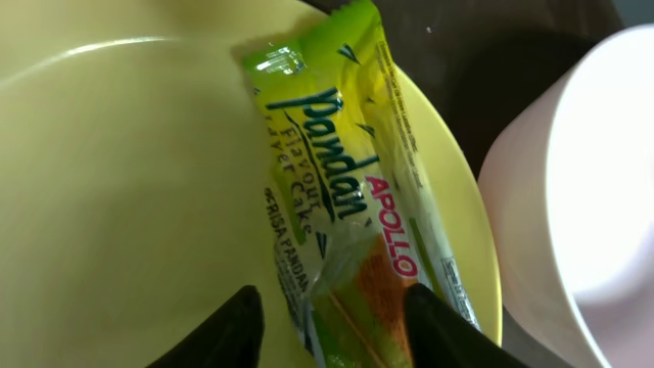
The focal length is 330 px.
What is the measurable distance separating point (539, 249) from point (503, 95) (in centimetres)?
8.5

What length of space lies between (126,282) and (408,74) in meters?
0.125

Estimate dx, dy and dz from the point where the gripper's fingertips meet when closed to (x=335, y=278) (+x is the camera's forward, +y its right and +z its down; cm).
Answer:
(0.3, 0.3, -0.6)

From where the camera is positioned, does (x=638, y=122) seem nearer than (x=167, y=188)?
No

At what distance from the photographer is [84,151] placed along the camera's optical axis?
3.99 inches

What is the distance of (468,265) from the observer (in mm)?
104

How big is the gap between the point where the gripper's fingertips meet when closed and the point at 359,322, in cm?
1.2

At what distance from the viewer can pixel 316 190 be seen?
0.101 meters

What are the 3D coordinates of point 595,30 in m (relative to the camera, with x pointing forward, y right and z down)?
(0.167, 0.135, -0.079)

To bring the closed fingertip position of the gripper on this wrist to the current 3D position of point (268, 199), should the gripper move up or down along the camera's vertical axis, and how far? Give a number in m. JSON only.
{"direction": "up", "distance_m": 0.029}

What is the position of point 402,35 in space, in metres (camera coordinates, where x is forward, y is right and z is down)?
(0.138, 0.030, -0.063)

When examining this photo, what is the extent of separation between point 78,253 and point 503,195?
129mm

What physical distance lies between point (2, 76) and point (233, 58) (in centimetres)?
6.3

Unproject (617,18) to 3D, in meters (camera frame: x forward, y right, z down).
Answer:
(0.173, 0.151, -0.087)

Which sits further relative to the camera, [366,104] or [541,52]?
[541,52]

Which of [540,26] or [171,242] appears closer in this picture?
[171,242]

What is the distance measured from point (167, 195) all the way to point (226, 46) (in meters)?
0.053

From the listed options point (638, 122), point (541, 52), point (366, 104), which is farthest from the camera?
point (541, 52)

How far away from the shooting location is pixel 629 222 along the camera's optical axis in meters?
0.142

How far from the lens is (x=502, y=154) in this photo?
11.0cm

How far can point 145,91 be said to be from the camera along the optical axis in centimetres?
10.7

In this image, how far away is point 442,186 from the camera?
106mm

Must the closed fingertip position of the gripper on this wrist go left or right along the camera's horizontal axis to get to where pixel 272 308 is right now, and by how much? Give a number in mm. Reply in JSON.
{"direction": "left", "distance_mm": 18}

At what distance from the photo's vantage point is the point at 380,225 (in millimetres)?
98

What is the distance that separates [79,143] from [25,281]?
42mm

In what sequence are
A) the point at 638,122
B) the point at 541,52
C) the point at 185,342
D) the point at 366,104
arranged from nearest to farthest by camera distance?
the point at 185,342 < the point at 366,104 < the point at 638,122 < the point at 541,52

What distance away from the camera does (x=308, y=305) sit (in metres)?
0.097
